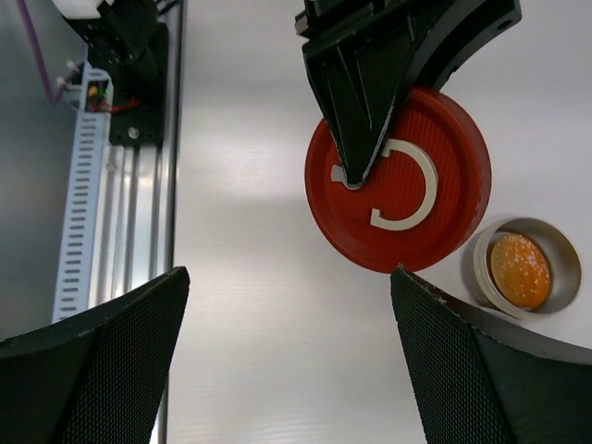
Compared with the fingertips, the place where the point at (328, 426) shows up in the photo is lower.
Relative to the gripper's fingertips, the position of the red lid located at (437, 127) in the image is higher.
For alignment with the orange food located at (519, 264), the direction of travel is right.
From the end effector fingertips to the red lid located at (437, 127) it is 11.5cm.
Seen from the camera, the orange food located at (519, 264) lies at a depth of 39.6cm.
